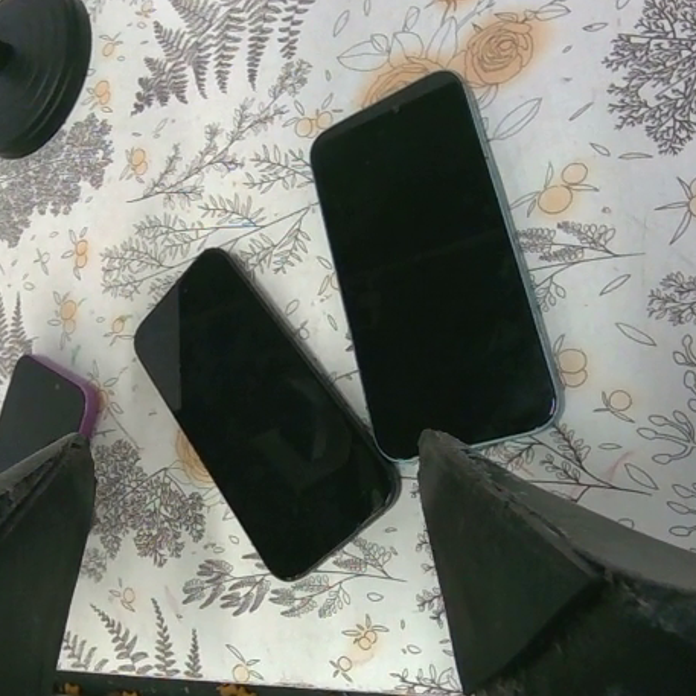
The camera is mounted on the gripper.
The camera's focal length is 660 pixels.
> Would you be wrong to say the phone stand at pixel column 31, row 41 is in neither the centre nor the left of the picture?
yes
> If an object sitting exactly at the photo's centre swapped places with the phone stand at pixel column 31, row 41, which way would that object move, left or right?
left
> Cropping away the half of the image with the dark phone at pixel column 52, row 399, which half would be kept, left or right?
right
